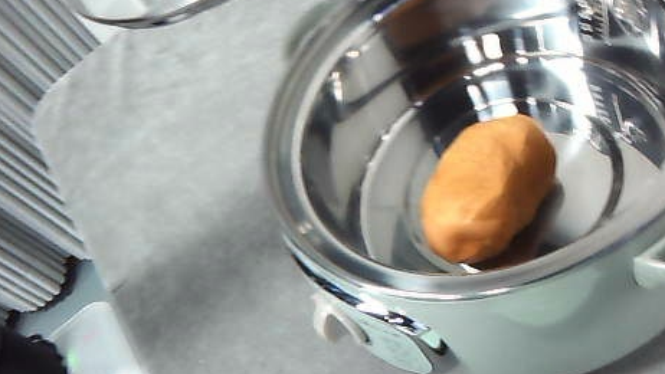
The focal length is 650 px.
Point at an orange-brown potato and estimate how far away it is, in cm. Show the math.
Location: (492, 179)
Opposite edges: (430, 246), (540, 130)
Span in the image = sqrt((540 - 430)^2 + (246 - 130)^2) = 160 px
Actual span: about 8.7 cm
Distance from the camera = focal length * actual span / span in the image = 650 * 8.7 / 160 = 35.3 cm
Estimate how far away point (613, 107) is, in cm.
38.9
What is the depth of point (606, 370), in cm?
37.1
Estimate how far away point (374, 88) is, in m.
0.421
